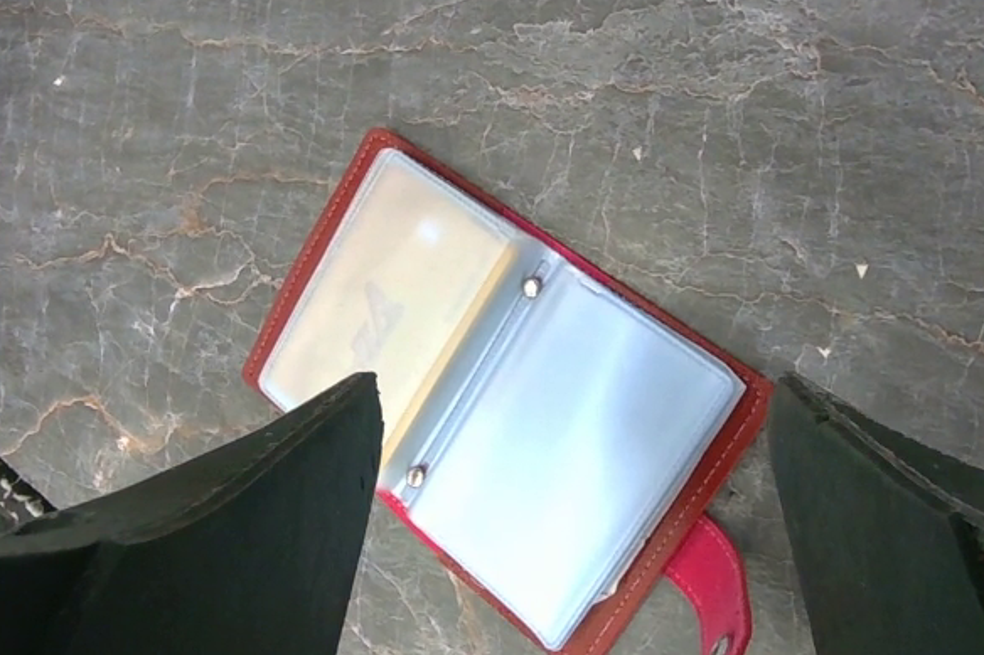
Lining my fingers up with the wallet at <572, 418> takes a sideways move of 0.001 m to the left.
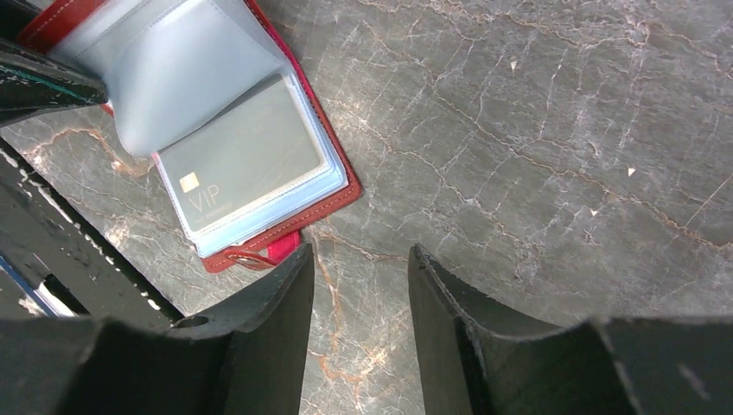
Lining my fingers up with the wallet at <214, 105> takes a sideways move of 0.075 m to the left.
